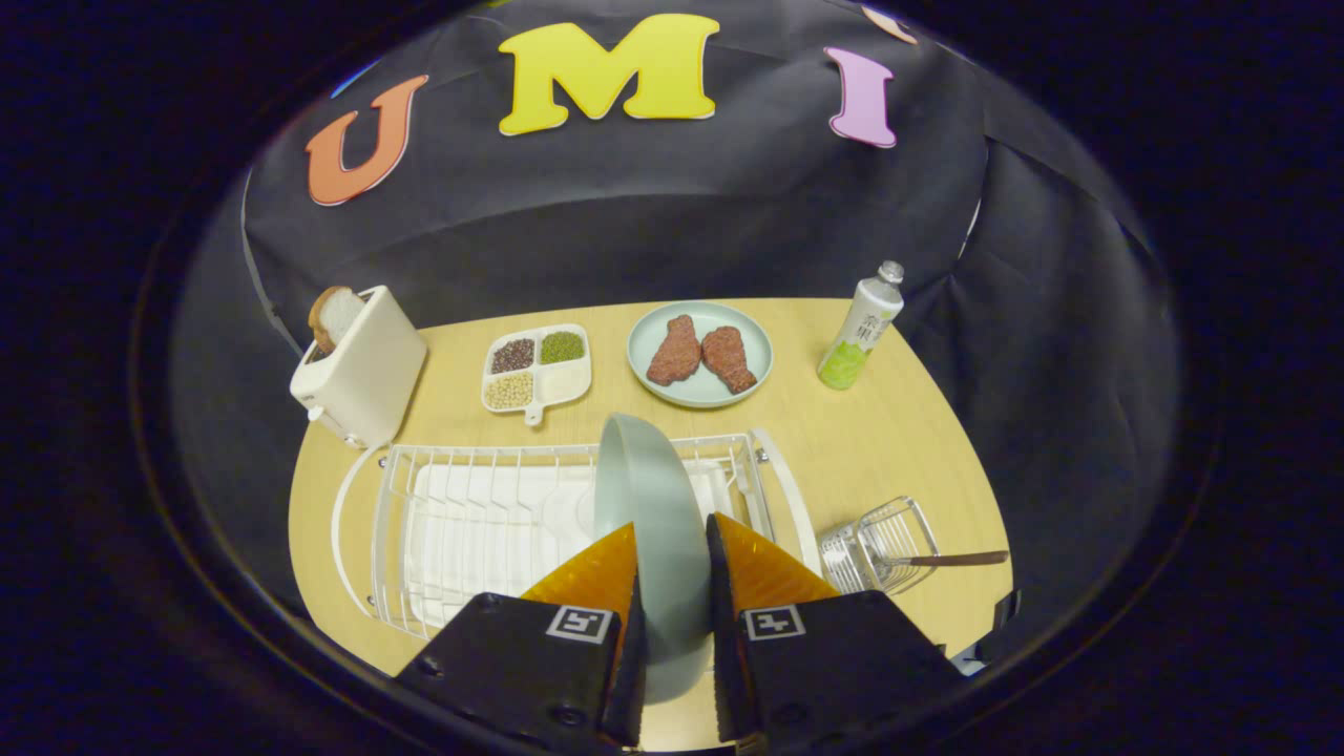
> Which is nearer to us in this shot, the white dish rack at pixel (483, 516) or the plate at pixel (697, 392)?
The white dish rack.
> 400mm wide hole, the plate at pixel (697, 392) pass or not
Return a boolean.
True
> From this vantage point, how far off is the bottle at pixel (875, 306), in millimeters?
329mm.
